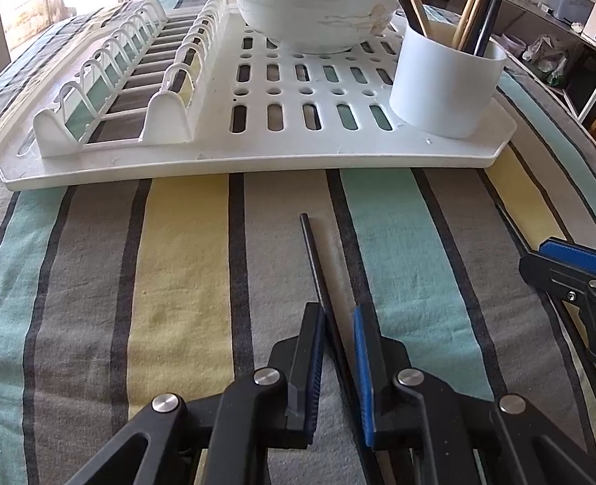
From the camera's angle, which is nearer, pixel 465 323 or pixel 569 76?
pixel 465 323

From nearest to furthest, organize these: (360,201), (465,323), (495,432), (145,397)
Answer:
(495,432) → (145,397) → (465,323) → (360,201)

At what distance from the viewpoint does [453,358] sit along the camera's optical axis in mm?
123

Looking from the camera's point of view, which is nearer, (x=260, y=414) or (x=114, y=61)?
(x=260, y=414)

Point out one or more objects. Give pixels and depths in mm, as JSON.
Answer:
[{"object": "white utensil cup", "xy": [446, 85], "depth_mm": 160}, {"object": "white drying rack", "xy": [250, 152], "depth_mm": 169}]

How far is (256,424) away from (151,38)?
344mm

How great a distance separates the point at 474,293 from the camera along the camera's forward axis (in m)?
0.141

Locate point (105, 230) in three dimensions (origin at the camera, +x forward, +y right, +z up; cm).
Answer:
(14.8, -9.8, 0.5)

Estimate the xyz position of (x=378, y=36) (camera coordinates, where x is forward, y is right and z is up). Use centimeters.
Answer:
(29.0, 7.8, 21.4)

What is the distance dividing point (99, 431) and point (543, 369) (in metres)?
0.197

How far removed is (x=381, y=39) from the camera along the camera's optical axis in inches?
11.30

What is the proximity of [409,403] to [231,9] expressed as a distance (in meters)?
0.410

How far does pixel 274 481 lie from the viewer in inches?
3.75

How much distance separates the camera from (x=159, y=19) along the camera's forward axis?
11.28 inches

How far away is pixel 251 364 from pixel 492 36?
1616 millimetres

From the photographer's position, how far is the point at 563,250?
0.134 m

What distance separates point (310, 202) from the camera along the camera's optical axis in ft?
0.541

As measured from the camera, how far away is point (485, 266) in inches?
5.90
